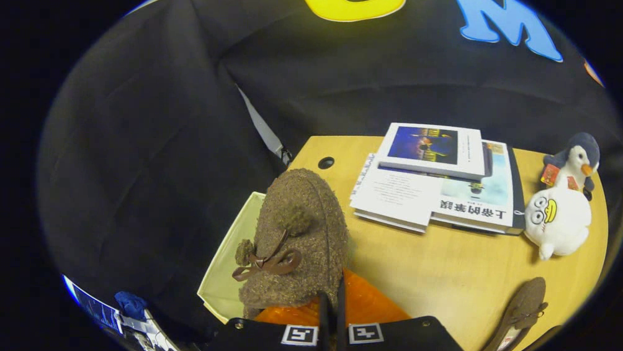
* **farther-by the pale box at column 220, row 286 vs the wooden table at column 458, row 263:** 47 mm
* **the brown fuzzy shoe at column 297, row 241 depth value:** 122 mm
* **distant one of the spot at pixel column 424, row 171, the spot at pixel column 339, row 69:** the spot at pixel column 339, row 69
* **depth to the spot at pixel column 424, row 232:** 335 mm
